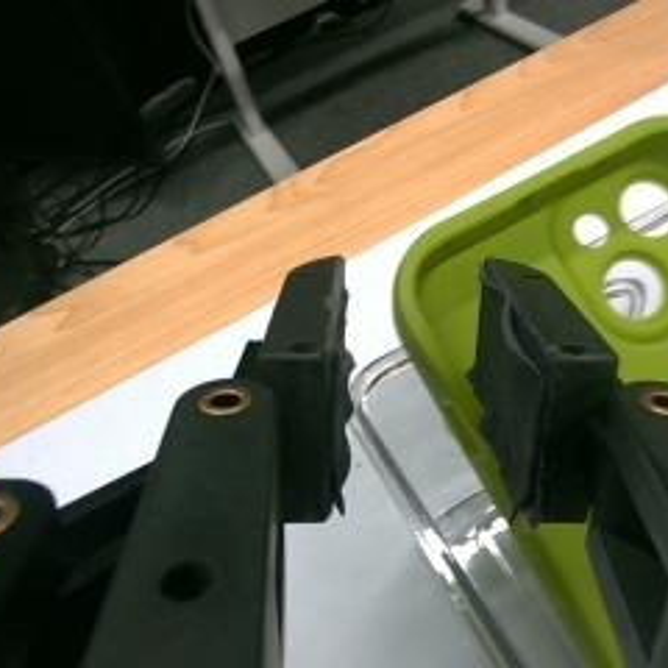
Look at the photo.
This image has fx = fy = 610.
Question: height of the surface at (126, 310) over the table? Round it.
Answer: 0 centimetres

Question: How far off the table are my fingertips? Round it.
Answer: 8 centimetres

